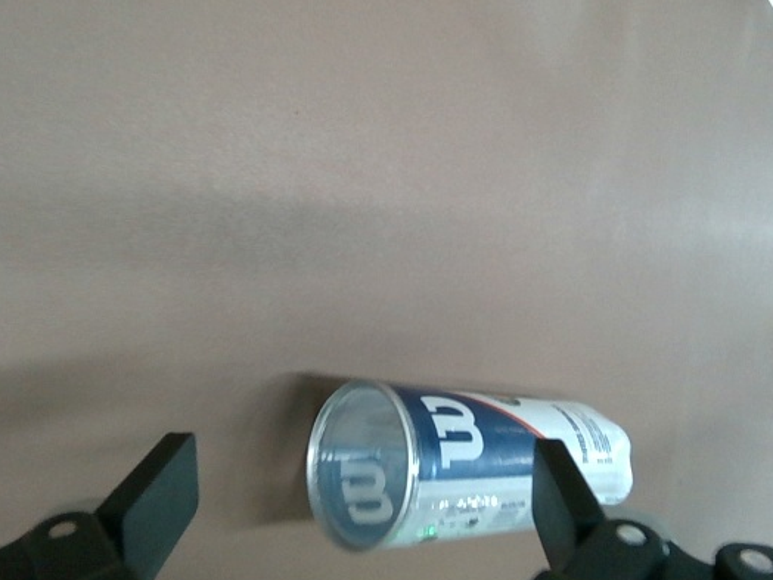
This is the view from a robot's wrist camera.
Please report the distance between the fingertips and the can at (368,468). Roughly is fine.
Around 4 in
